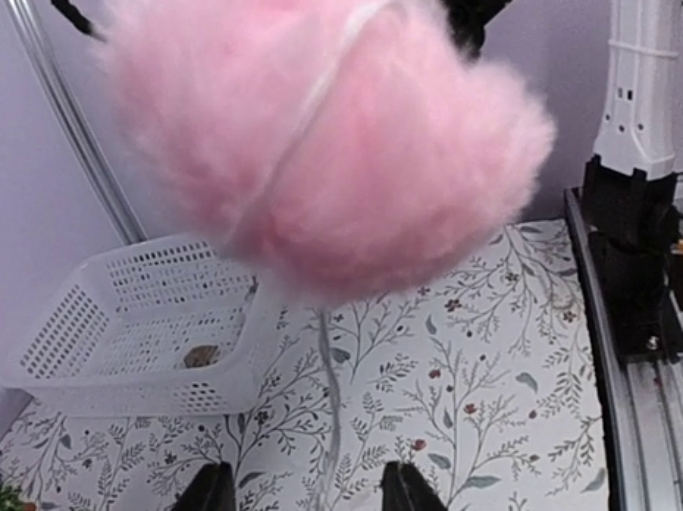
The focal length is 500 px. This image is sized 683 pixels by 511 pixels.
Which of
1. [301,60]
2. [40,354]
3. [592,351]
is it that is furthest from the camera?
[40,354]

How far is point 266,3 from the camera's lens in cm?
4.2

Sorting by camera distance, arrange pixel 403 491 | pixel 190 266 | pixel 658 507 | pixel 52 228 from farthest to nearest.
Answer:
pixel 52 228 → pixel 190 266 → pixel 658 507 → pixel 403 491

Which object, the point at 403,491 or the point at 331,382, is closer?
the point at 403,491

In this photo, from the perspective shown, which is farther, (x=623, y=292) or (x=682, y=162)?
(x=682, y=162)

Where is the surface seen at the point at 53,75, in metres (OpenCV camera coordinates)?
(-0.477, -0.297, 0.699)

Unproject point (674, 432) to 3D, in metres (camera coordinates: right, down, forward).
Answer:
(0.272, 0.145, 0.330)

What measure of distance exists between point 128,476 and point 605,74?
73.1cm

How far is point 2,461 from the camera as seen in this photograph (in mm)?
506

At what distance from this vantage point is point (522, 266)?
1.835ft

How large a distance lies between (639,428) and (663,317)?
0.395 feet

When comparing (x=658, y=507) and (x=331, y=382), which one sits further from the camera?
(x=331, y=382)

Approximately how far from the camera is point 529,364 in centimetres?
44.4

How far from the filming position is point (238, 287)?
25.63 inches

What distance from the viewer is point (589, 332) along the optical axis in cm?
45.9

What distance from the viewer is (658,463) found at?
0.316 metres

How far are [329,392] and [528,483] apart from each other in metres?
0.217

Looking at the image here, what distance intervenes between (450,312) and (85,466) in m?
0.442

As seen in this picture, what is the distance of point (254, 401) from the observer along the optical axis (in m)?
0.492

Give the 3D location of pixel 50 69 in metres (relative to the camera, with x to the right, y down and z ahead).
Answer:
(-0.479, -0.306, 0.692)

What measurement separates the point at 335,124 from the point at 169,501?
48.1 cm

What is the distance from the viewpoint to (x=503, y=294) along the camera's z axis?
0.532 m

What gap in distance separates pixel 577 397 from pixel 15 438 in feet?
2.183
